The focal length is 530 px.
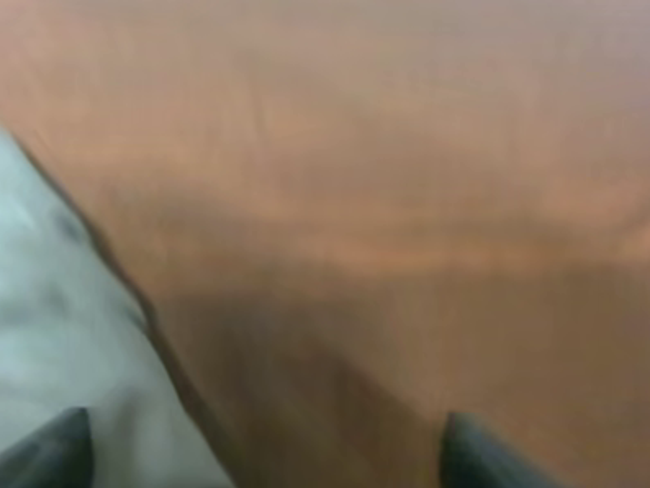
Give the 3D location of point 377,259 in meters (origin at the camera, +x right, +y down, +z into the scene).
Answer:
(0.021, 0.007, 0.223)

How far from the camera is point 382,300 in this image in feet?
0.69

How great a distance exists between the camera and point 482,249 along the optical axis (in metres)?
0.24

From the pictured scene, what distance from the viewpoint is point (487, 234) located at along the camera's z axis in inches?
9.68

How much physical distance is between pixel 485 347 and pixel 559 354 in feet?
0.10

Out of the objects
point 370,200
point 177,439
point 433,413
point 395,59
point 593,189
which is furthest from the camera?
point 395,59

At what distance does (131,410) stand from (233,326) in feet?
0.18

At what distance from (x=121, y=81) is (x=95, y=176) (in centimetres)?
7.0

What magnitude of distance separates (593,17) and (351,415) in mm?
381

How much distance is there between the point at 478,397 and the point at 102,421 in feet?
0.42

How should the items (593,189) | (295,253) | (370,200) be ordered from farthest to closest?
(593,189) → (370,200) → (295,253)

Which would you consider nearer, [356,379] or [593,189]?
[356,379]

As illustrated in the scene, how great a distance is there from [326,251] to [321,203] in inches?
1.05

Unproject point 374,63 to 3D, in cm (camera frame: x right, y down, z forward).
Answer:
(2.8, -10.6, 32.0)

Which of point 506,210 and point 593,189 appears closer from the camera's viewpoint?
point 506,210

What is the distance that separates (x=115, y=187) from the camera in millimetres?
217

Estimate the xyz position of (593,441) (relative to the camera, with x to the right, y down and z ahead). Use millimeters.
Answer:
(92, 68, 191)

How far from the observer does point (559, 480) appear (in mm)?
178

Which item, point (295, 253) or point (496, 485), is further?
point (295, 253)

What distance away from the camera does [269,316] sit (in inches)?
7.62

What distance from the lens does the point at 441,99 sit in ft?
1.01

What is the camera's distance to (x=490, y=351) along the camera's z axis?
20.5cm

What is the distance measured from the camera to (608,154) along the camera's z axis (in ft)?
1.00
